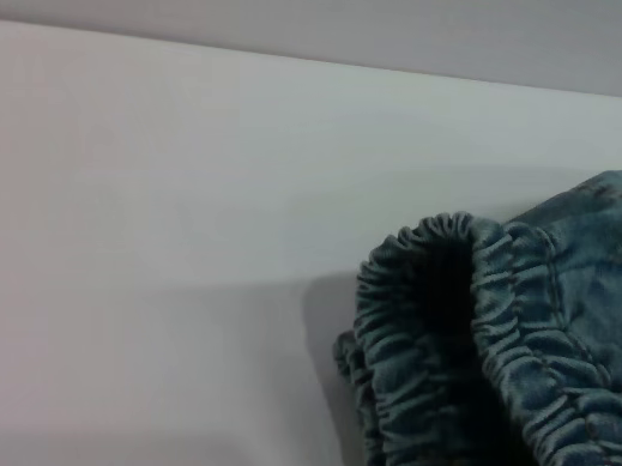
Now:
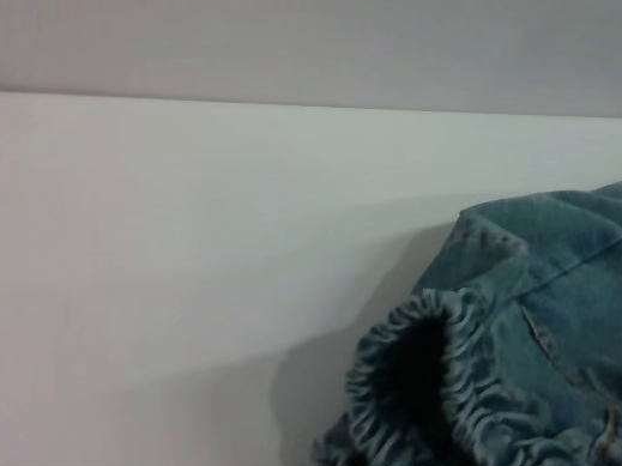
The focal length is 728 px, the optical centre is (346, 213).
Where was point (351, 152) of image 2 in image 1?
[503, 118]
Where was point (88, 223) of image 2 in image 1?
[252, 163]
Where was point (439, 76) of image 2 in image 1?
[601, 44]
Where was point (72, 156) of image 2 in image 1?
[238, 100]
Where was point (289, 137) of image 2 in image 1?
[441, 98]
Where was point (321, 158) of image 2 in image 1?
[473, 122]
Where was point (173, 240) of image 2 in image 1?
[330, 186]
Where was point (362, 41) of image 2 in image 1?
[526, 1]
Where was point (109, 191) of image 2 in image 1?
[271, 135]
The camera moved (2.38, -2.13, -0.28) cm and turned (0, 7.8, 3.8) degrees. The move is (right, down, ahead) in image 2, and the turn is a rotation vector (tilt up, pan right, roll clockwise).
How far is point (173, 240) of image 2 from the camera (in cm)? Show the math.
Same point in image 1: (330, 186)
Lens distortion: small
Corrected for the turn = (330, 186) rotated by (0, -7.8, -3.8) degrees = (228, 190)
Shift in x = 228 - 173 = 55 px
Pixels from centre = 228 - 346 = -118 px
Depth = (focal length × move right - pixels from centre × move ahead) / shift = (728 × 2.38 - (-118) × (-0.28)) / 55 = (1732.64 - 33.04) / 55 = 1699.6 / 55 = 30.9 cm
